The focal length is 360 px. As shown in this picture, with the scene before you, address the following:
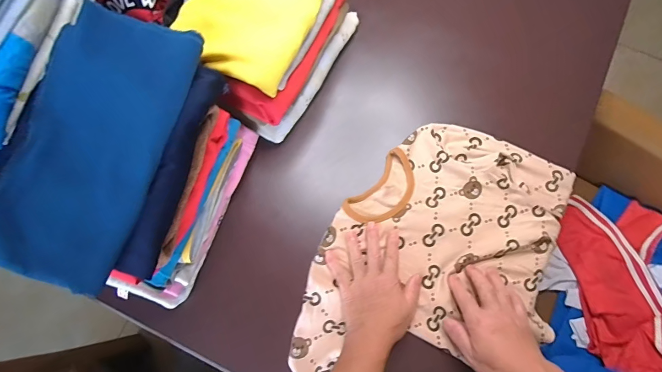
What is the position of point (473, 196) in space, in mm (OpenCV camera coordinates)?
(245, 19, 618)

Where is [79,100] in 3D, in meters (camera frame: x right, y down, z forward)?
(-0.268, -0.091, 0.379)

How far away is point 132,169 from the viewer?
38.4cm

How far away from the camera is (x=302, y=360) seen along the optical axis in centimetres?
54.3

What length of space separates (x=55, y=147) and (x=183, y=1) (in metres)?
0.255

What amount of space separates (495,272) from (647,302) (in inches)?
23.45

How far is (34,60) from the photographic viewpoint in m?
0.437

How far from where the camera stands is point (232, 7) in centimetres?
49.4

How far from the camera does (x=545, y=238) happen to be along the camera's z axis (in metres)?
0.590

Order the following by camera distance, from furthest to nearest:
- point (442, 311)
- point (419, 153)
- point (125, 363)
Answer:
1. point (125, 363)
2. point (419, 153)
3. point (442, 311)

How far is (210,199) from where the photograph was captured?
534mm

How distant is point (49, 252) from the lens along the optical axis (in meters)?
0.349

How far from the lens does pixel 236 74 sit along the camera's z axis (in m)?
0.483

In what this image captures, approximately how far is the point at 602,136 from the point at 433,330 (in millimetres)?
687

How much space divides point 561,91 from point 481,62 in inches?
6.43

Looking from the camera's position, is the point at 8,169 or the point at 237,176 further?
the point at 237,176

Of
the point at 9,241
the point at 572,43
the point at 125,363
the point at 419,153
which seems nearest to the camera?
the point at 9,241

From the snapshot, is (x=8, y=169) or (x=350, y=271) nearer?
(x=8, y=169)

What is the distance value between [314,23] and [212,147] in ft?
0.765

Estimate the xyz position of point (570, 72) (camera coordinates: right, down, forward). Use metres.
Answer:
(0.472, -0.224, 0.721)

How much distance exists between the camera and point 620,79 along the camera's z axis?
176.2 cm

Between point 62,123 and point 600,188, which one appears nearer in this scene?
point 62,123

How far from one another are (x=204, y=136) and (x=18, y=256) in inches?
9.02
